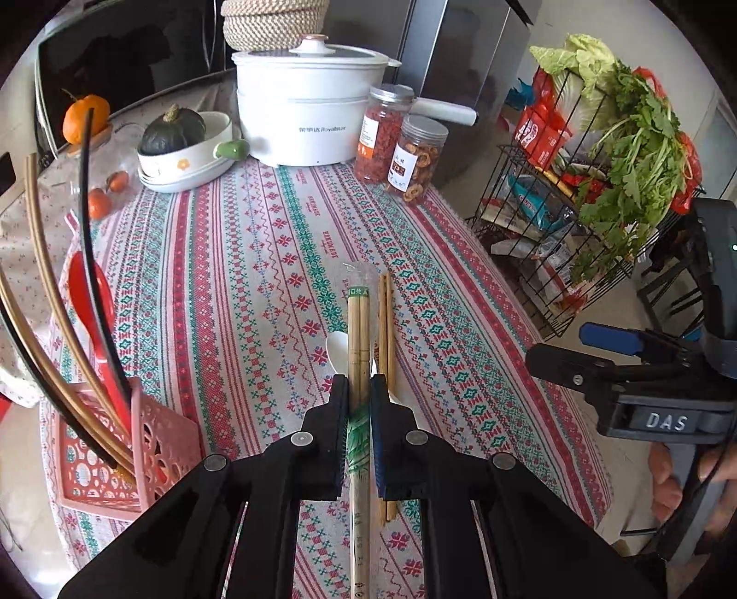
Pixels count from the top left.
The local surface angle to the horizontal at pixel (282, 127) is 88 deg.
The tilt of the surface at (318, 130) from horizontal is 89 deg.
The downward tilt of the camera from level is 55 deg.
